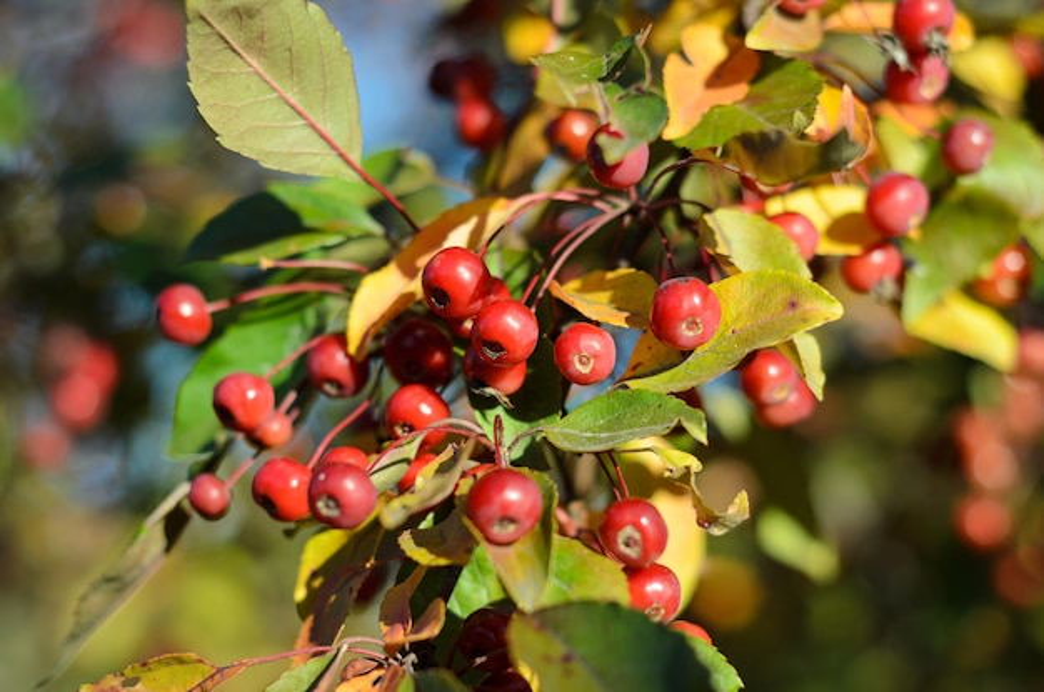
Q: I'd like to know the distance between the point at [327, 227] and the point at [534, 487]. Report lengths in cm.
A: The distance is about 12.0 centimetres.
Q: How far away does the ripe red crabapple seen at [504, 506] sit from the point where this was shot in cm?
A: Estimated at 24.2 centimetres.
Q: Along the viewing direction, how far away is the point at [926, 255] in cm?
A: I'd say 34.0 centimetres.
